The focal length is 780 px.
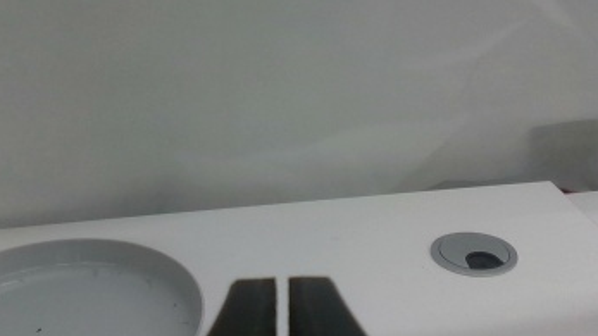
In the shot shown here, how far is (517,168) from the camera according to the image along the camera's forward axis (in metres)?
0.696

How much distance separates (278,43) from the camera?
589 mm

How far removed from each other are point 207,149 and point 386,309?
0.674ft

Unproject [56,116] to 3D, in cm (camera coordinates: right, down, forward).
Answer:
(-18.0, -3.8, 56.9)

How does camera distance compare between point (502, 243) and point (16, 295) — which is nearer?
point (16, 295)

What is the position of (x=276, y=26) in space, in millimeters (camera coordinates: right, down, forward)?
(-17, -107, 583)

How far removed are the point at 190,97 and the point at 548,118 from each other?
0.312 meters

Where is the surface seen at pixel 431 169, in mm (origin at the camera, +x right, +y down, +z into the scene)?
(113, 1, 673)

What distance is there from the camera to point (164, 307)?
0.476 m

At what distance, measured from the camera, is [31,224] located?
0.598 meters

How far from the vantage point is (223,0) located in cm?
56.4

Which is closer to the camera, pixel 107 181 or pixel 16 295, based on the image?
pixel 16 295

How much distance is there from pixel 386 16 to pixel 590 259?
0.749 ft

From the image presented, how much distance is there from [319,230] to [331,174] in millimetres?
80

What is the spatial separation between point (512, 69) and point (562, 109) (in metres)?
0.064

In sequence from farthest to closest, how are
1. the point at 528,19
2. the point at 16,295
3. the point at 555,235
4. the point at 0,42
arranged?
the point at 528,19
the point at 555,235
the point at 0,42
the point at 16,295

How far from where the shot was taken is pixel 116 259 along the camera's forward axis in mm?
520

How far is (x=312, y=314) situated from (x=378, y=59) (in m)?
0.531

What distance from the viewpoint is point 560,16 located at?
64.8cm

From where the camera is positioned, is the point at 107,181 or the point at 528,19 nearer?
the point at 107,181

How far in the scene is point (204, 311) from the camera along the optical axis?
0.473 meters

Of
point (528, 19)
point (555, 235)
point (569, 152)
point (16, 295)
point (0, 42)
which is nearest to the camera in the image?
point (16, 295)

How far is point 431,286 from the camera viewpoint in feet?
1.652
